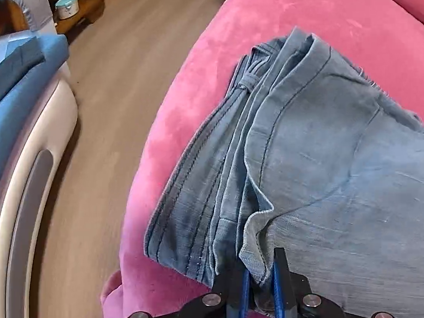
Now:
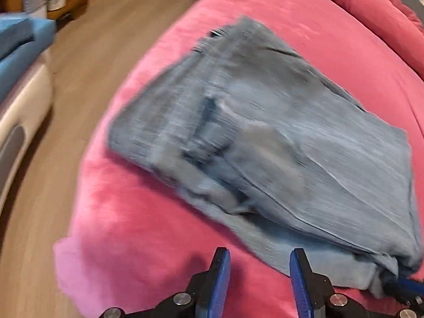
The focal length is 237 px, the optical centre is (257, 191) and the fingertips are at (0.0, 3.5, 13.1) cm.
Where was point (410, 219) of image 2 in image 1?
out of view
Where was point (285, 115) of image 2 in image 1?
[343, 164]
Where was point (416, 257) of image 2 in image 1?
out of view
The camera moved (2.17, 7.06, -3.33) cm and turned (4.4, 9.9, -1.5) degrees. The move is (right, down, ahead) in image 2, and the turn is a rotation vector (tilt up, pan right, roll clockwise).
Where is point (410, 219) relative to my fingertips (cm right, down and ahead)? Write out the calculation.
In image 1: out of view, so can't triangulate
Depth by eye ~ 23.1 cm
Right of the camera ~ 17.7 cm
Down from the camera ~ 3.3 cm
From the fingertips = (right, down, depth) - fingertips = (17.7, 3.3, 23.1) - (0.0, 3.5, 13.1) = (17.7, -0.2, 10.0) cm
Is that point where the fingertips would close? no
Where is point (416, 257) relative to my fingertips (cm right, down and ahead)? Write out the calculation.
In image 1: out of view, so can't triangulate
Depth by eye ~ 21.5 cm
Right of the camera ~ 17.9 cm
Down from the camera ~ 7.4 cm
From the fingertips = (right, down, depth) - fingertips = (17.9, 7.4, 21.5) - (0.0, 3.5, 13.1) = (17.9, 3.9, 8.4) cm
Is that point where the fingertips would close? no
